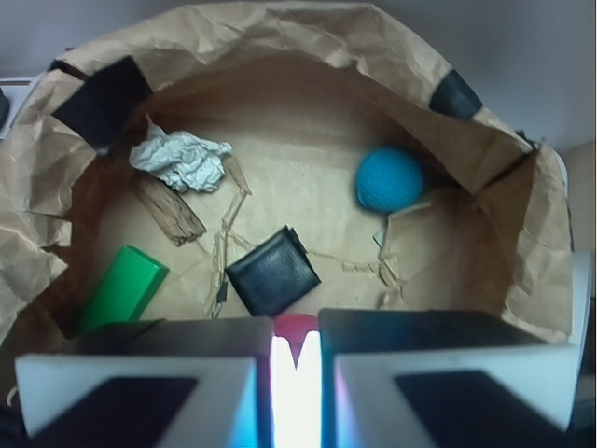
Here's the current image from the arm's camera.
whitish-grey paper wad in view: True
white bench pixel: Not in the image
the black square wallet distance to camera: 18.5cm
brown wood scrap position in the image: (x=169, y=211)
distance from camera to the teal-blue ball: 18.1cm
